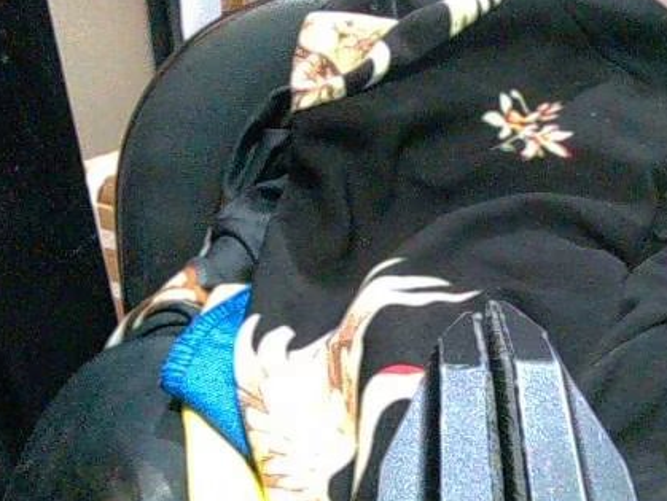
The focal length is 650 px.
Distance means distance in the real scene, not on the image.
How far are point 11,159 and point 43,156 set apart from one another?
2.3 cm

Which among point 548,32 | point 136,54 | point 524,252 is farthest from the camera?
point 136,54

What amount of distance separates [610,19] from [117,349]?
0.277 m

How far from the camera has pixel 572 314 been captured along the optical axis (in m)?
0.212

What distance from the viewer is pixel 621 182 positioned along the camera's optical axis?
0.279 m

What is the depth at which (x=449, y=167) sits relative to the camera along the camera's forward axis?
0.944ft

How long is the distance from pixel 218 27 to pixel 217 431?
0.870 ft

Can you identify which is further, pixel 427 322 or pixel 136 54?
pixel 136 54

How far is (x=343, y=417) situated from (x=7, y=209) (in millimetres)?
179

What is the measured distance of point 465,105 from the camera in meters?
0.296

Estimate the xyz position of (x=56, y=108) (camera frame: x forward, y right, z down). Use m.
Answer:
(0.310, -0.126, -0.065)

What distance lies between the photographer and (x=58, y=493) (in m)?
0.209

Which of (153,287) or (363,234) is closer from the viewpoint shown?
(363,234)

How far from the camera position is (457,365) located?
8.9 centimetres

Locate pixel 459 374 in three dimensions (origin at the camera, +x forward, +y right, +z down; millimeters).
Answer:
(88, 17, 17)

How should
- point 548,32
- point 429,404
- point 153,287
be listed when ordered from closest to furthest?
point 429,404, point 548,32, point 153,287

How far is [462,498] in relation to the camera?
7.0 centimetres

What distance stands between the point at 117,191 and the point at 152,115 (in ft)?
0.162

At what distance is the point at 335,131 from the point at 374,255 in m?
0.055

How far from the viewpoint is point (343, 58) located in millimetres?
278

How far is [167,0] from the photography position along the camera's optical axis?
1003 mm

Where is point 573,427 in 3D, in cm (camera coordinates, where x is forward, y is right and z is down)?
(7.7, 2.9, 2.2)

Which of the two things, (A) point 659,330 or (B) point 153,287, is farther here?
(B) point 153,287
